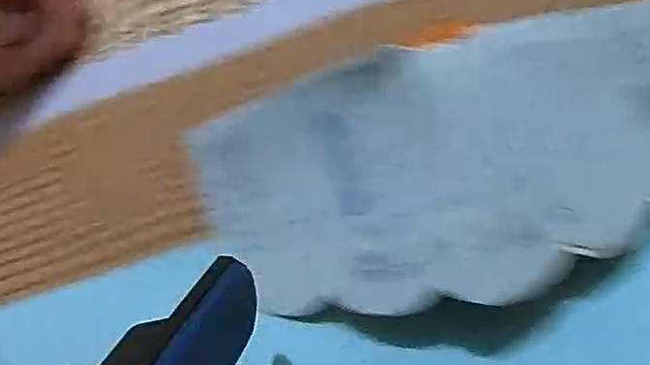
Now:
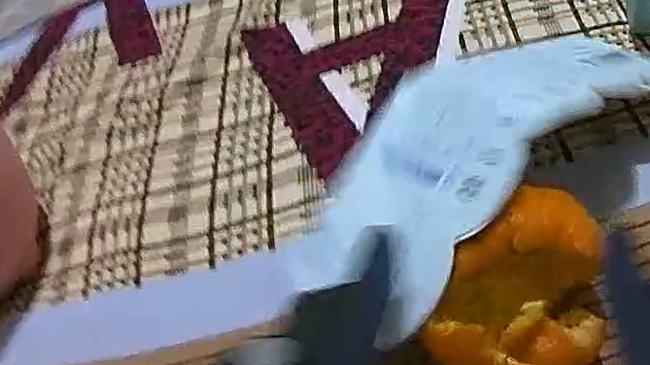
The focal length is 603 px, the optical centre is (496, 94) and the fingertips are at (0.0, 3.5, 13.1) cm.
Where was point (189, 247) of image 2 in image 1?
[224, 2]
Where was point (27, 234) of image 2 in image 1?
[77, 8]
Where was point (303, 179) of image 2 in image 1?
out of view
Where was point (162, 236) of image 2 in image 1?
out of view
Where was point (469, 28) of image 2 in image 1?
out of view
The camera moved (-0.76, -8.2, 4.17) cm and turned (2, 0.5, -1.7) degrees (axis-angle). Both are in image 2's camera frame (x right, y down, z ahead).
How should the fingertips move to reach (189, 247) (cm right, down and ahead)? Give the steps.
In image 1: (224, 2)
Lens distortion: too large to triangulate
Depth by eye ≈ 17.4 cm
Right of the camera ≈ -10.0 cm
Down from the camera ≈ 5.0 cm
From the fingertips = (right, down, depth) − fingertips = (-10.0, 5.0, 17.4) − (0.0, 3.5, 13.1) = (-10.0, 1.5, 4.3) cm
Would the fingertips close on that exact spot? no
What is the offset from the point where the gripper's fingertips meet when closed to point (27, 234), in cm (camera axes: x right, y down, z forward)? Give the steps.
In image 1: (77, 8)
Lens distortion: too large to triangulate
Depth by eye ≈ 15.9 cm
Right of the camera ≈ -16.4 cm
Down from the camera ≈ 4.9 cm
From the fingertips = (right, down, depth) − fingertips = (-16.4, 4.9, 15.9) − (0.0, 3.5, 13.1) = (-16.4, 1.4, 2.8) cm
Would the fingertips close on that exact spot? no
